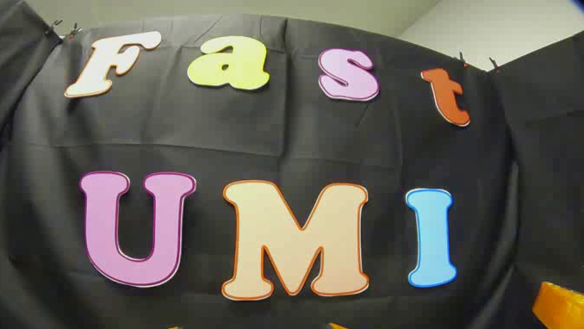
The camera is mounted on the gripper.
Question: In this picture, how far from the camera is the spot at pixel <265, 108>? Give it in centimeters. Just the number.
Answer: 72

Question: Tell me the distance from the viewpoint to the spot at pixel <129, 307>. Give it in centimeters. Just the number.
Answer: 48

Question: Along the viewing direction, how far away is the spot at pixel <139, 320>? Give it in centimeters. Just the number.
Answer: 47

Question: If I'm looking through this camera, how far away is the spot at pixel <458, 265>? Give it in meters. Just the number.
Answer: 0.60

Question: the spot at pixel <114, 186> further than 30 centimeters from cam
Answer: yes

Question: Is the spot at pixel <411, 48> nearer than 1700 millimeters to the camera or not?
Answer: yes

